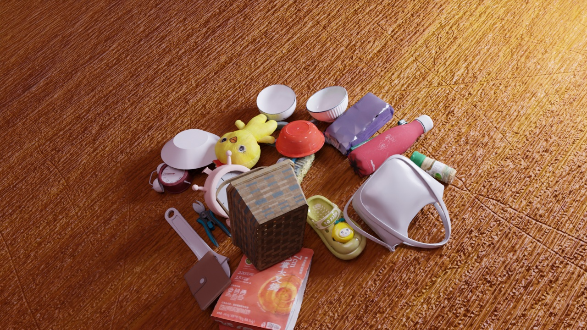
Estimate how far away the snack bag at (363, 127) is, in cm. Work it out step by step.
Opposite edges: (333, 145), (385, 102)
Actual span across the view: about 18.4 cm
Span in pixels = sqrt((385 - 333)^2 + (145 - 102)^2) = 67 px
Focal length: about 420 px
Distance = focal length * actual span / span in pixels = 420 * 18.4 / 67 = 115.3 cm
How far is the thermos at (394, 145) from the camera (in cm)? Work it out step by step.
Opposite edges: (352, 168), (430, 117)
Actual span across the view: about 23.4 cm
Span in pixels = sqrt((430 - 352)^2 + (168 - 117)^2) = 93 px
Distance = focal length * actual span / span in pixels = 420 * 23.4 / 93 = 105.7 cm
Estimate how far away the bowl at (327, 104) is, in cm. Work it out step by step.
Opposite edges: (306, 104), (348, 104)
Actual span across the view: about 11.6 cm
Span in pixels = 348 - 306 = 42 px
Distance = focal length * actual span / span in pixels = 420 * 11.6 / 42 = 116.0 cm
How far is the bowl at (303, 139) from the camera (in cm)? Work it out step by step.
Opposite edges: (276, 141), (324, 141)
Actual span across the view: about 12.7 cm
Span in pixels = 324 - 276 = 48 px
Distance = focal length * actual span / span in pixels = 420 * 12.7 / 48 = 111.1 cm
